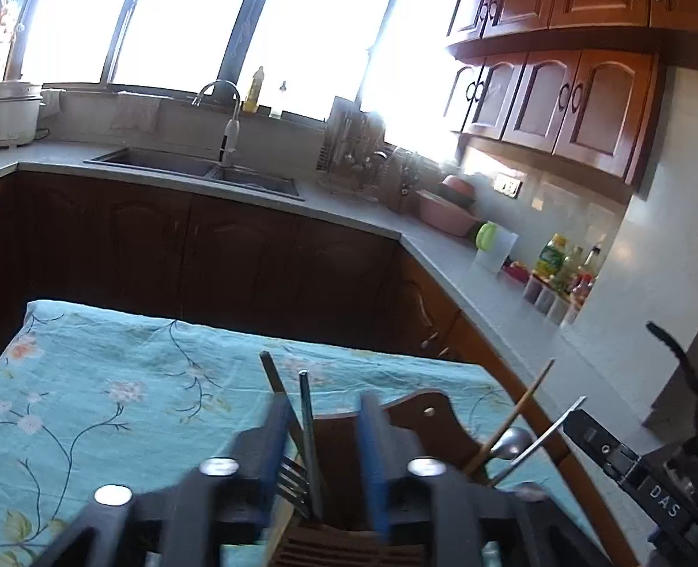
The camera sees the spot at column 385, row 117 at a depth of 1.50 meters.
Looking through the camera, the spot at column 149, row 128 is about 1.31 meters away.
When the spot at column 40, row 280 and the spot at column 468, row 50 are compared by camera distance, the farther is the spot at column 468, row 50.
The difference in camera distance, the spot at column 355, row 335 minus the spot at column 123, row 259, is 0.34 meters.
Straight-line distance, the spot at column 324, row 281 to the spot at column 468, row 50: 1.26 meters.
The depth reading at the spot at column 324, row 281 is 1.25 meters.
